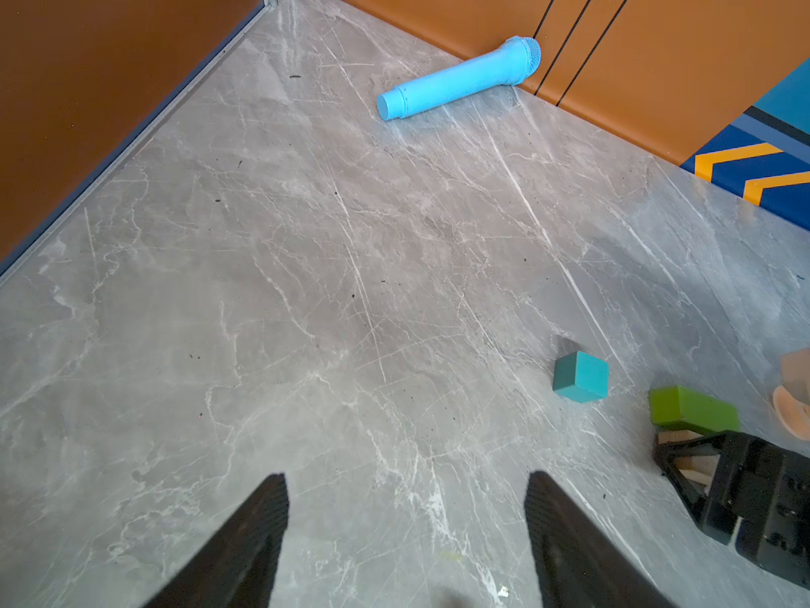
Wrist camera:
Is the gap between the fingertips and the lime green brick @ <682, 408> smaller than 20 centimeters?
no
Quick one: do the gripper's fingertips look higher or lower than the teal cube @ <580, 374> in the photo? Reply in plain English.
In the photo, the gripper's fingertips appear lower than the teal cube @ <580, 374>.
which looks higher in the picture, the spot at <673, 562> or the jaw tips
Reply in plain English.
In the picture, the jaw tips appear higher than the spot at <673, 562>.
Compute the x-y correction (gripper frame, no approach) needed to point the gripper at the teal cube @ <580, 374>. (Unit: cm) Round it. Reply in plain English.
To center the teal cube @ <580, 374> on the tool axis, the gripper moves 14 centimeters to the right and 9 centimeters down.
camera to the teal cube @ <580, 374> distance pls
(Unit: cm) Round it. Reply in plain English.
Roughly 28 centimeters.
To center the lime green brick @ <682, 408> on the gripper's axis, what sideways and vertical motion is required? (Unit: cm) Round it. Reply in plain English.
The gripper should go 24 centimeters to the right and 12 centimeters down.
